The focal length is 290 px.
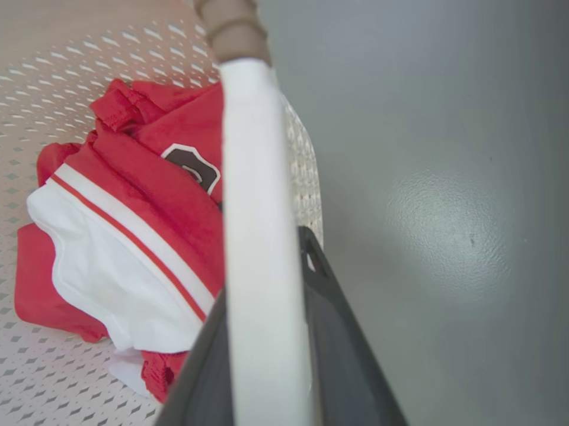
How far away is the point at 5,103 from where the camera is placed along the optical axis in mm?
177

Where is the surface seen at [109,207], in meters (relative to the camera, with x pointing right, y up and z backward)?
(-0.090, 0.002, -0.144)

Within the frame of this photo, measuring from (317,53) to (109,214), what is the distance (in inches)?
7.72

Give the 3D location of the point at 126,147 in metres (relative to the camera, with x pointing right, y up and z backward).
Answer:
(-0.090, 0.038, -0.161)

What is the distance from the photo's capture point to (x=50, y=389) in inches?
7.03

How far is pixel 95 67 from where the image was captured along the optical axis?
168mm

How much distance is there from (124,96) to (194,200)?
0.080 m

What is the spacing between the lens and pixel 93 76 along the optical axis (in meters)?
0.174

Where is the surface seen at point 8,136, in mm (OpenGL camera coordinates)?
(-197, 55, -192)

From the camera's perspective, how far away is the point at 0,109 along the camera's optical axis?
0.178m

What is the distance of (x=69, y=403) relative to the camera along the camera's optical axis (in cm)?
17.6

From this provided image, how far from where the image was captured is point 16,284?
0.627 ft

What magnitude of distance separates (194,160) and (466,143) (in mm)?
195

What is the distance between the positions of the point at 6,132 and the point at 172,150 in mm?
137

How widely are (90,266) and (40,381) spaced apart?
0.344ft

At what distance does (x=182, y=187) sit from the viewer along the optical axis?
156 millimetres

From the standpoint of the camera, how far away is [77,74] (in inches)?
6.78

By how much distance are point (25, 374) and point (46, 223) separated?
0.108 meters
